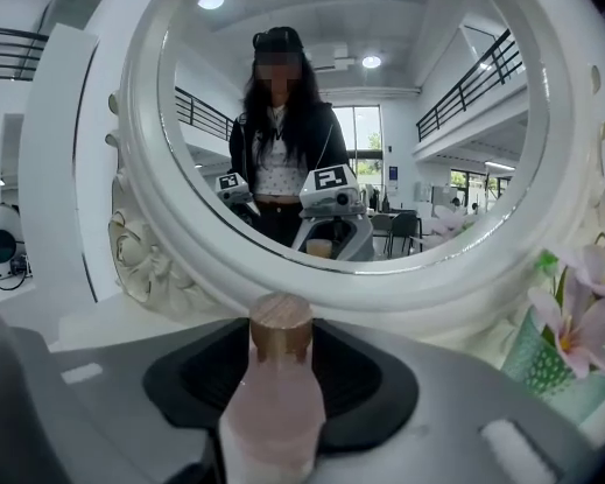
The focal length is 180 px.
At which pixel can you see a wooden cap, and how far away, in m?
(281, 323), 0.087 m

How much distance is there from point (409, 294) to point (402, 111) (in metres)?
6.766

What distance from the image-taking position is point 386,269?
0.131 metres

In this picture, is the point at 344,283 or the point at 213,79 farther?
the point at 213,79

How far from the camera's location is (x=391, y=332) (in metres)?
0.105

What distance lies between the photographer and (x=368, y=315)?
106mm

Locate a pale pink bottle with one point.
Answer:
(271,408)

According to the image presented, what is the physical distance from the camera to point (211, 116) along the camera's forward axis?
3.272 meters

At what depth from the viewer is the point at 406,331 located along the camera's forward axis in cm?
10.0

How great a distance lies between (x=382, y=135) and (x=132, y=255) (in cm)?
656.0

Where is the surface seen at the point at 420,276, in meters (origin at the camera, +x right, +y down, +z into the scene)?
(0.081, 0.024, 0.110)

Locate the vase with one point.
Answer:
(546, 371)

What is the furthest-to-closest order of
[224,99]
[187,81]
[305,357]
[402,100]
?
1. [402,100]
2. [224,99]
3. [187,81]
4. [305,357]

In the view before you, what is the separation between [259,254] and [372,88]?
6.671m

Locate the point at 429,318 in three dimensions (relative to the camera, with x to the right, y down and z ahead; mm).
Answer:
(79, 48, 95)

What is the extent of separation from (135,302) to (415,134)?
22.003 ft

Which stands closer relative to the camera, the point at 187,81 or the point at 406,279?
the point at 406,279

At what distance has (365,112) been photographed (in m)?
4.906

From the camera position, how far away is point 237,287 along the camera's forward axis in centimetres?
11.9

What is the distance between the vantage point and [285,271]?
0.125 m
